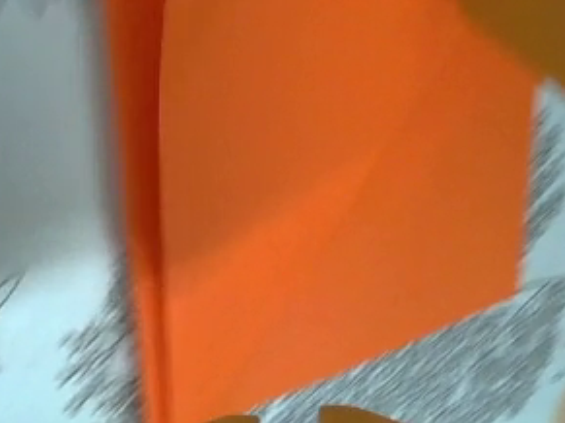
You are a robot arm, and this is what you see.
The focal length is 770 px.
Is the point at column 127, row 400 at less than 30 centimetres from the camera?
yes
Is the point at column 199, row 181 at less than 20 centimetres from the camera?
yes
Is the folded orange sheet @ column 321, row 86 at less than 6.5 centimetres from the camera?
no
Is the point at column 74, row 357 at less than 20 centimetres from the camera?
yes
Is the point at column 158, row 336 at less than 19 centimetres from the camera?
yes
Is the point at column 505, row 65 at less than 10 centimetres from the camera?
no
